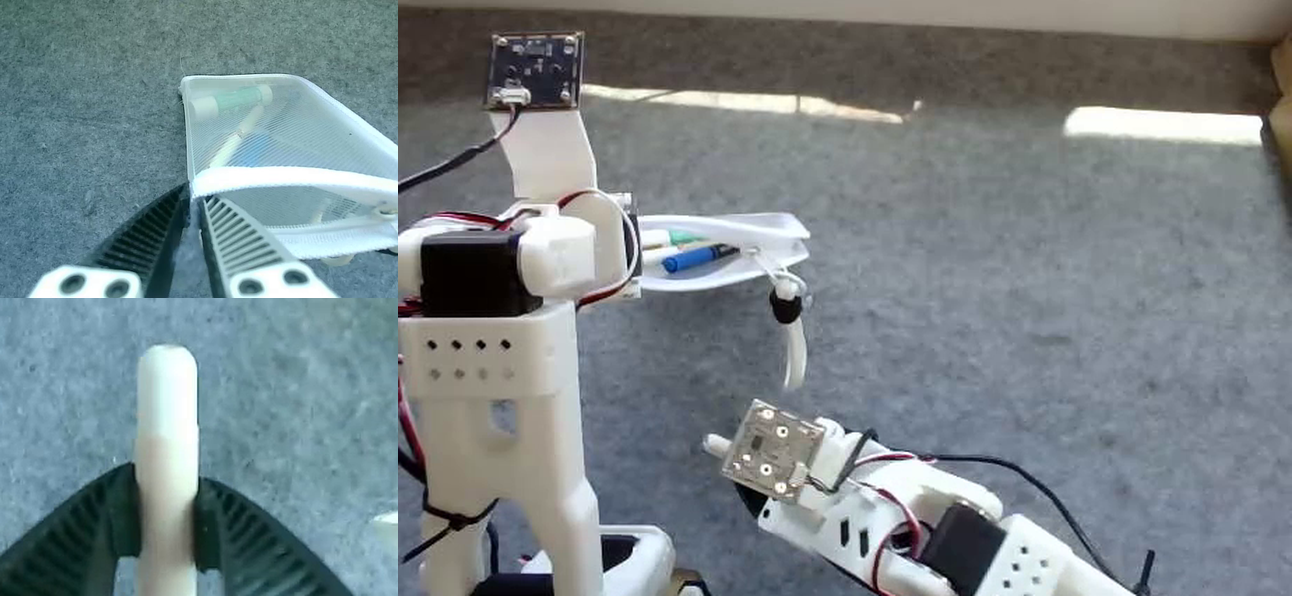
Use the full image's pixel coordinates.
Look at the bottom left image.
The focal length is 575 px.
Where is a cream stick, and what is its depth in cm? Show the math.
Location: (165, 441)
Opposite edges: (141, 514), (192, 514)
Size in pixels = 192 − 141 = 51 px
True size ≈ 1.1 cm
Depth = focal length × true size / size in pixels = 575 × 1.1 / 51 = 12.4 cm
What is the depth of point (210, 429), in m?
0.216
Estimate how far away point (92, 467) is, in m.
0.203
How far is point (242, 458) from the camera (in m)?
0.213
